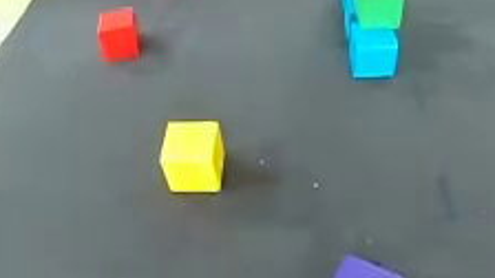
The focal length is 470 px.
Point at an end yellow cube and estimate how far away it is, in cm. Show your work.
Pixel: (195, 153)
Opposite edges: (192, 122), (192, 190)
Size in pixels = 190 - 122 = 68 px
True size ≈ 3.9 cm
Distance from the camera = focal length · true size / size in pixels = 470 · 3.9 / 68 = 27.0 cm
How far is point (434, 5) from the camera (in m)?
0.402
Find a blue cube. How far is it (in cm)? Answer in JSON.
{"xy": [372, 45], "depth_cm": 31.9}
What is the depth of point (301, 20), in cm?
38.5
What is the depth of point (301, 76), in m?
0.338
